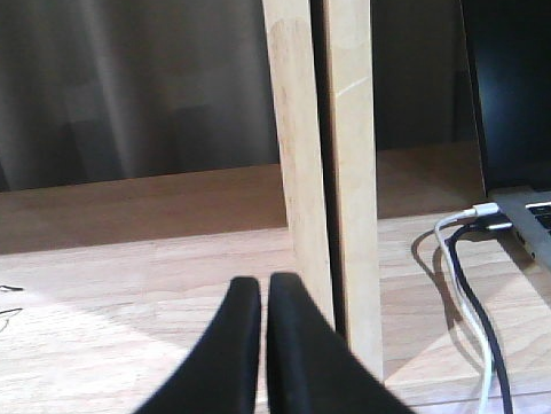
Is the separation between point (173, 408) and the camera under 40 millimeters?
Nope.

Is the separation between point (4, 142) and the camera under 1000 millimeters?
Yep.

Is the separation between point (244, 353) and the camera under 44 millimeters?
Nope.

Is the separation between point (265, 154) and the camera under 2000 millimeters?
Yep.

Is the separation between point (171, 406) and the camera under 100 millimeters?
Yep.

